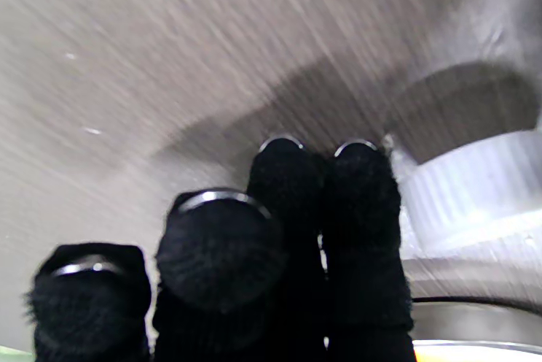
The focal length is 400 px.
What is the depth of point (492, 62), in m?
0.07
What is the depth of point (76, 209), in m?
0.13
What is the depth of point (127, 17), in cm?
7.1
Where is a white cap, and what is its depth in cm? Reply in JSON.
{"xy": [478, 190], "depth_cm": 8.4}
